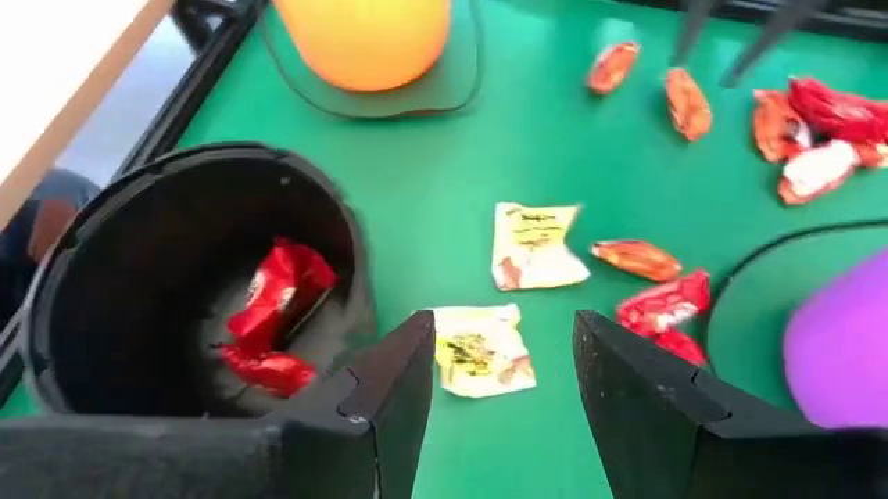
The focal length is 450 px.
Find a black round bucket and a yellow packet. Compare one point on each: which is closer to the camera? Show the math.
Black round bucket: at (140, 286), depth ≈ 29.2 cm
Yellow packet: at (534, 261), depth ≈ 36.0 cm
Comparison: 29.2 < 36.0
Closer to the camera: black round bucket
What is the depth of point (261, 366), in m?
0.314
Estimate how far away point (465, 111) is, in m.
0.446
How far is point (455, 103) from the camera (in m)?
0.449
